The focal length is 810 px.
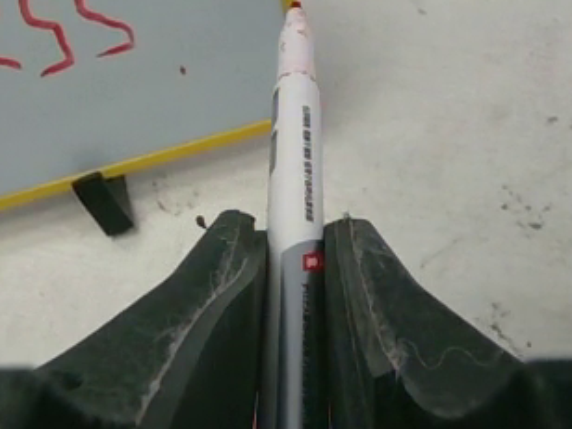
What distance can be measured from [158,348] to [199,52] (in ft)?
0.819

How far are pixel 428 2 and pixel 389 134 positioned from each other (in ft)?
0.263

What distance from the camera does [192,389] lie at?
0.235ft

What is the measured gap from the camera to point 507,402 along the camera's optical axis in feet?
0.110

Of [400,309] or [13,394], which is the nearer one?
[13,394]

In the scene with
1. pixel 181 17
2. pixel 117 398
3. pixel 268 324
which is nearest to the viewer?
pixel 117 398

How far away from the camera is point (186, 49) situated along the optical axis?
0.319 metres

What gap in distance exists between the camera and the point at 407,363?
7.9cm

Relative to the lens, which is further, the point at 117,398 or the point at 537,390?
the point at 117,398

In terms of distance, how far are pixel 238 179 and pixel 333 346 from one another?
0.257 meters

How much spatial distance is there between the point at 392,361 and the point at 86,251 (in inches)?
11.52

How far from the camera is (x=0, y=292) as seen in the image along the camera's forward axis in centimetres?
35.3

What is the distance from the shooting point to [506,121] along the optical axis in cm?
35.9

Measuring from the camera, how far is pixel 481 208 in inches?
13.42

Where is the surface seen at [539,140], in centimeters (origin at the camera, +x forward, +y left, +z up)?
(35.2, -11.2, 3.3)

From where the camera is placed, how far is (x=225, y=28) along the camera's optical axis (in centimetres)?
31.6

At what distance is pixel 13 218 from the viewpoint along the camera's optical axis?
36.9 centimetres

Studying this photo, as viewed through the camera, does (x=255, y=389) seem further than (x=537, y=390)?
Yes

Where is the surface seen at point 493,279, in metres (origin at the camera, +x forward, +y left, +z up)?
(0.327, -0.084, -0.026)

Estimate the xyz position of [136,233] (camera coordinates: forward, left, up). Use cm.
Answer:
(35.8, 6.5, -0.8)

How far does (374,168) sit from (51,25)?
0.148 m

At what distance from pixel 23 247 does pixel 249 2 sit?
14.9 cm

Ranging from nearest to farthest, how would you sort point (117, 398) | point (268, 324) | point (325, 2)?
point (117, 398), point (268, 324), point (325, 2)
